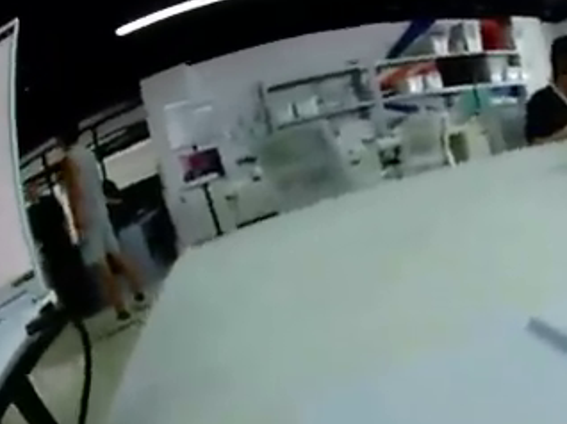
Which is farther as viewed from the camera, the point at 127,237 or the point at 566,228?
the point at 127,237

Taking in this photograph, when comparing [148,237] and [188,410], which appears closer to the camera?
[188,410]

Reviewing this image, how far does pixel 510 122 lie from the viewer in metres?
2.734

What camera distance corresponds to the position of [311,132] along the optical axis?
1672 millimetres

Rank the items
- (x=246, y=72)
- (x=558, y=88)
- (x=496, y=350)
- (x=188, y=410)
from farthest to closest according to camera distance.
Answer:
(x=246, y=72) → (x=558, y=88) → (x=188, y=410) → (x=496, y=350)

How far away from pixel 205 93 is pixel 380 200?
4.678 meters

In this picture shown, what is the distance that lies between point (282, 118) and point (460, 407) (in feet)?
16.865

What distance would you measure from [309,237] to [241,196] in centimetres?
225.7

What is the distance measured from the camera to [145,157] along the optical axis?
533.5 cm

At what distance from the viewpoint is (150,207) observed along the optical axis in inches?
204.85

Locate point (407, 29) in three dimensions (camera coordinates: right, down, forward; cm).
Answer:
(165.4, -289.1, 515.0)

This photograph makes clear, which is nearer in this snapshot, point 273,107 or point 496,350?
point 496,350

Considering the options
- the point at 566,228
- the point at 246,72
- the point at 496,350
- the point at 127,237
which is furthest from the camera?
the point at 246,72

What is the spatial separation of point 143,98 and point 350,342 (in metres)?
5.452

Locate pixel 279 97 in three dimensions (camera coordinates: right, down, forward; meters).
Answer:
(-0.136, -1.584, 5.110)

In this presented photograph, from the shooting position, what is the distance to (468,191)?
760mm

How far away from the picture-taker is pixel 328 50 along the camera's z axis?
5102 mm

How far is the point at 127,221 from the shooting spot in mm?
4306

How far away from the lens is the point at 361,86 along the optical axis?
5161mm

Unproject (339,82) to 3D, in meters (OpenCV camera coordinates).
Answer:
(0.688, -1.841, 5.129)

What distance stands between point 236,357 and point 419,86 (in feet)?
18.222

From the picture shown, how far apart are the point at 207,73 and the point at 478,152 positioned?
381.2 centimetres

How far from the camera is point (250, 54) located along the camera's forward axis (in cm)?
505.7
